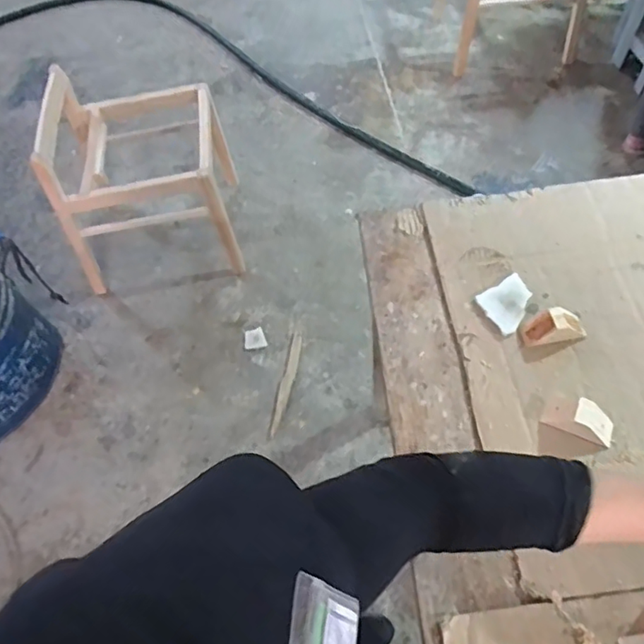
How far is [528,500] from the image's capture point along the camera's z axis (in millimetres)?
372

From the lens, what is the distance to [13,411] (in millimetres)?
1655

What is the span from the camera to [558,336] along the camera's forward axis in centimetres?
73.6

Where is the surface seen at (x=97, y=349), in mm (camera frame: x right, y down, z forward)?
(-744, 90, 1819)

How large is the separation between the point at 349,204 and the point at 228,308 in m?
0.650

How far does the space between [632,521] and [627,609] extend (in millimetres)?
285

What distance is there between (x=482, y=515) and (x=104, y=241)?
6.507ft

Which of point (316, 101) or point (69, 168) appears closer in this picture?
point (69, 168)

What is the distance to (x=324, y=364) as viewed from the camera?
1.703 meters

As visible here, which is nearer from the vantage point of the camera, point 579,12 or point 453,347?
point 453,347

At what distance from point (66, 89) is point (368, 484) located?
72.32 inches

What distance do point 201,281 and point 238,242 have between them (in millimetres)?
190

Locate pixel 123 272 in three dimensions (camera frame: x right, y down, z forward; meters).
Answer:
(-0.727, -0.182, 2.006)

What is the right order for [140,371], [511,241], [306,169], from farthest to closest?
[306,169] → [140,371] → [511,241]

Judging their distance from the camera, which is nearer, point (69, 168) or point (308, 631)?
point (308, 631)

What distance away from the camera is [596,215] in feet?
2.858

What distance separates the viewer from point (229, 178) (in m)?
2.127

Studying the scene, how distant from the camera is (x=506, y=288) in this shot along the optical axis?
79.8cm

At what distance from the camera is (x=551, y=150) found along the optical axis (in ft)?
7.246

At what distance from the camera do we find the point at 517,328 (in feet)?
2.506

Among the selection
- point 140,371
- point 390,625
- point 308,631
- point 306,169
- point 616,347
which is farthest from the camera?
point 306,169

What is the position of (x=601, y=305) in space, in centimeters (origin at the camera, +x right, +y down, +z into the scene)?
(39.9, -2.4, 78.1)

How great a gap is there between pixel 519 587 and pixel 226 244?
1479 mm
